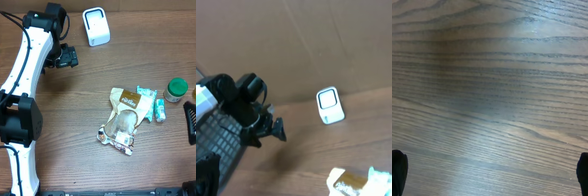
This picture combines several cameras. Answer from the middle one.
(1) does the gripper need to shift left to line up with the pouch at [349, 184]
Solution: no
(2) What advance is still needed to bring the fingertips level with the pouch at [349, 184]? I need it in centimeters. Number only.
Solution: 23.3
